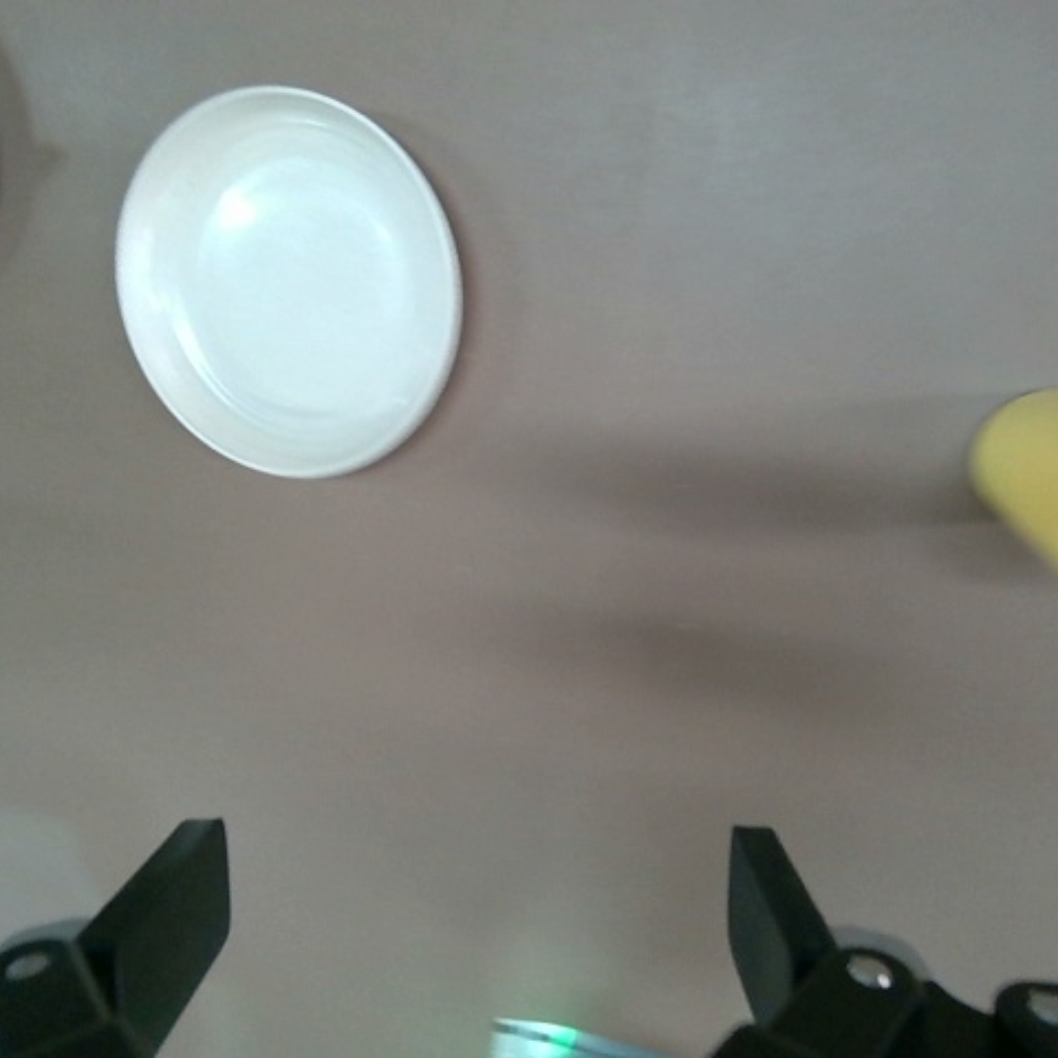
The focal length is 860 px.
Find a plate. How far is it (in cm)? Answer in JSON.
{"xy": [289, 263], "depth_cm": 46.3}
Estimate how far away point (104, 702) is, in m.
0.586
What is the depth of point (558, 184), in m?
0.423
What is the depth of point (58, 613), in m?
0.574
